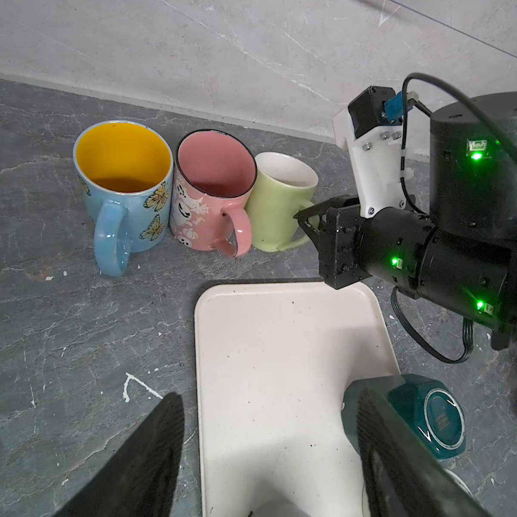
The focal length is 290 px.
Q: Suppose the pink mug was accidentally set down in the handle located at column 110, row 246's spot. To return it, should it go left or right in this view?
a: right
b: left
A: a
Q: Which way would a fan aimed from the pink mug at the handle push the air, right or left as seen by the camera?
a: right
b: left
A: b
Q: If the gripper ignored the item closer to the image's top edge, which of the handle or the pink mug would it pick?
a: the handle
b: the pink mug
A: a
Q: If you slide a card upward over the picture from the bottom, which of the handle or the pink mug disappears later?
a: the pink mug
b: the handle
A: a
